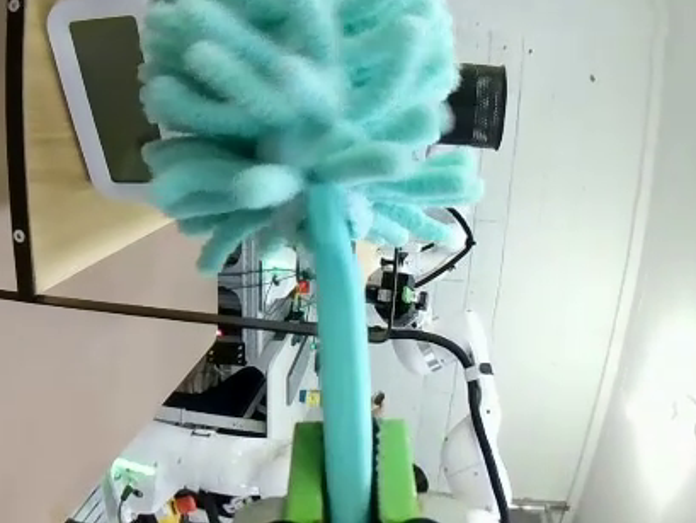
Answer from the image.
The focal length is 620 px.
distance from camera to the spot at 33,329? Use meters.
By my estimate, the spot at 33,329 is 0.566 metres from the camera.
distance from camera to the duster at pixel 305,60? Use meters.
By my estimate, the duster at pixel 305,60 is 0.108 metres from the camera.
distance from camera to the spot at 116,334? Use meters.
By my estimate, the spot at 116,334 is 0.759 metres from the camera.
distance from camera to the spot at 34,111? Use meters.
By my estimate, the spot at 34,111 is 0.300 metres from the camera.
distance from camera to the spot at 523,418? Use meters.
By my estimate, the spot at 523,418 is 3.944 metres from the camera.
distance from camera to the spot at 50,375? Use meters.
By my estimate, the spot at 50,375 is 0.601 metres from the camera.
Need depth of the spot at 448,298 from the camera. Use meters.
The image puts the spot at 448,298 at a depth of 3.777 metres.
